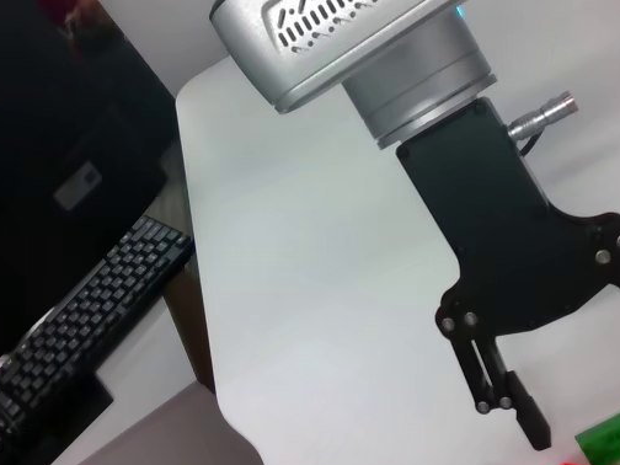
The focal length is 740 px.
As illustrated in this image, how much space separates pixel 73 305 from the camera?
2.997 ft

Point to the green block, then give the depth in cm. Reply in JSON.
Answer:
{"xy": [618, 436], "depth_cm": 34.0}

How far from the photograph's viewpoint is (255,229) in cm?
55.8

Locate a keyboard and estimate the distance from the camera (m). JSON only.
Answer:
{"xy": [54, 352], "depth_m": 0.874}

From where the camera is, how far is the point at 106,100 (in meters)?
0.753

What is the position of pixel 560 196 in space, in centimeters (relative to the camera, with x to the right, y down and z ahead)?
(14.9, -2.2, 44.5)

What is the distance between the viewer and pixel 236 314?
513mm

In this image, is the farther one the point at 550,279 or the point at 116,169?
the point at 116,169

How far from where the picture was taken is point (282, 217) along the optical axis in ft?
1.810

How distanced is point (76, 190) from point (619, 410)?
0.577m

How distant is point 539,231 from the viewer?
10.90 inches

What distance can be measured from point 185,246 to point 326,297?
1.435 ft

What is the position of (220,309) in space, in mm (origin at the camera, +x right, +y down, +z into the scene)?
(-63, 54, 524)

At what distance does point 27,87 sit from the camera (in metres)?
0.690

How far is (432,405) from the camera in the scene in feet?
1.319

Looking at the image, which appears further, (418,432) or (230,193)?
(230,193)

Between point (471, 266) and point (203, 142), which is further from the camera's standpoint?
point (203, 142)

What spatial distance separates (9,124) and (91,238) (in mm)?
164

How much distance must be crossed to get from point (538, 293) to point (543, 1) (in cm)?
35.1
